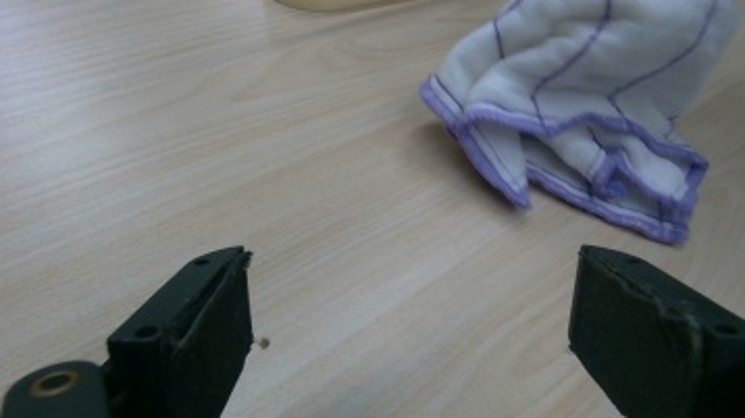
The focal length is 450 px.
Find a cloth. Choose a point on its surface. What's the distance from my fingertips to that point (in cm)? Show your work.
Where the fingertips would meet: pixel (415, 269), depth ~ 11.4 cm
Cloth: pixel (558, 92), depth ~ 18.8 cm
Forward = object depth - fingertip depth = 18.8 - 11.4 = 7.4 cm
Right of the fingertips ~ 6.6 cm
Down from the fingertips ~ -6.9 cm
Total distance = sqrt(forward**2 + right**2 + down**2) = sqrt(7.4**2 + 6.6**2 + (-6.9)**2) = 12.1 cm
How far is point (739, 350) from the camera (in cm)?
6.0
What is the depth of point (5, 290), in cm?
14.2
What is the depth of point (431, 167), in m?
0.21
